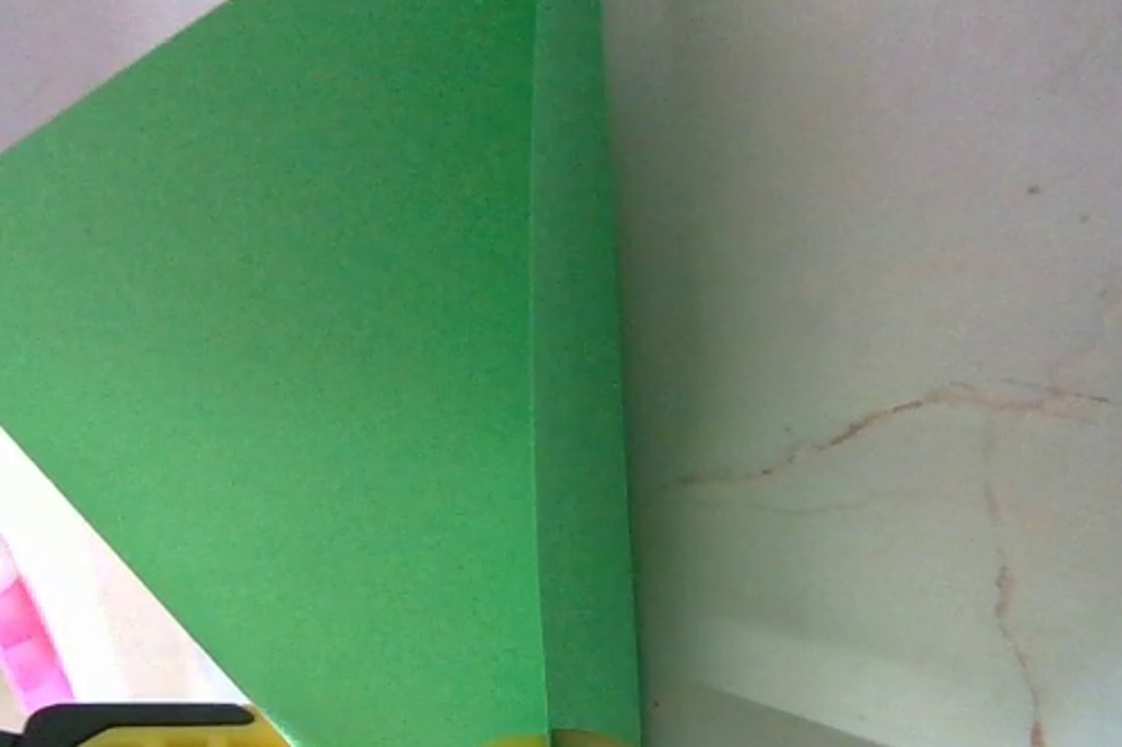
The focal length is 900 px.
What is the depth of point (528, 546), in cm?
11.2
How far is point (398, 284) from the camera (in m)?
0.11
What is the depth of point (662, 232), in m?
0.09
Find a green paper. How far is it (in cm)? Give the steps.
Pixel: (280, 300)
Edges: (225, 5), (270, 717)
Apparent size = sqrt((270 - 225)^2 + (717 - 5)^2) = 713 px
Physical size: about 9.9 cm
Depth = focal length * physical size / apparent size = 900 * 9.9 / 713 = 12.5 cm
